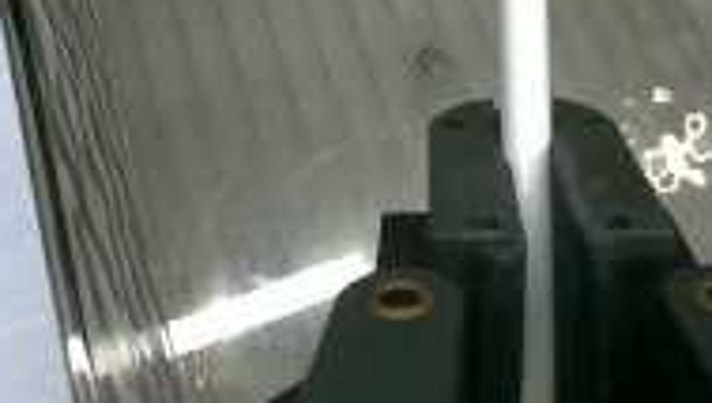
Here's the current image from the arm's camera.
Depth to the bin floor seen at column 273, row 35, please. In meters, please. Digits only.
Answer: 0.202
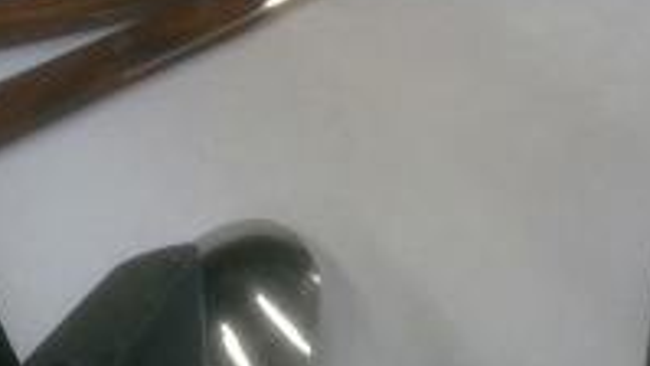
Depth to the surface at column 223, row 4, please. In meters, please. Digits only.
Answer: 0.212
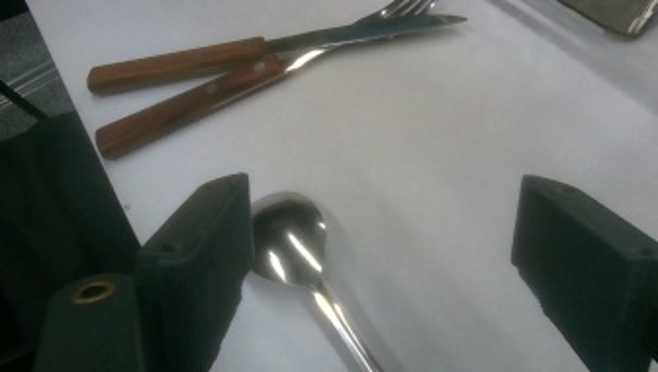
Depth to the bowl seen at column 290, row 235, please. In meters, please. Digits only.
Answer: 0.169
